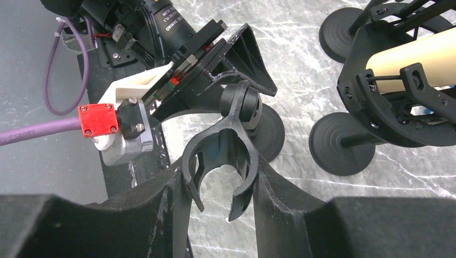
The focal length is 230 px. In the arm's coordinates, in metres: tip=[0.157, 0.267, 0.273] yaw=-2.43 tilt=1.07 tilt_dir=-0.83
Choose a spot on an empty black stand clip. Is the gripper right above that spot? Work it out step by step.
Empty black stand clip: at (220, 161)
Going straight down, the gripper lands at: (223, 156)
Offset right in the picture ≈ 0.000 m
Offset up in the picture ≈ -0.004 m
Picture right, in the arm's axes = (cos(yaw), sin(yaw)) = (cos(-2.43), sin(-2.43)) = (-0.757, -0.653)
Picture up, in the arm's axes = (-sin(yaw), cos(yaw)) = (0.653, -0.757)
Move = offset right * picture right + offset up * picture up = 0.000 * (-0.757, -0.653) + (-0.004) * (0.653, -0.757) = (-0.003, 0.003) m
Goal = tip + move = (0.157, 0.267) + (-0.003, 0.003) = (0.154, 0.270) m
Length of the move = sqrt((-0.003)^2 + 0.003^2) = 0.004 m
Lined up (within 0.02 m)? 0.004 < 0.02, so yes
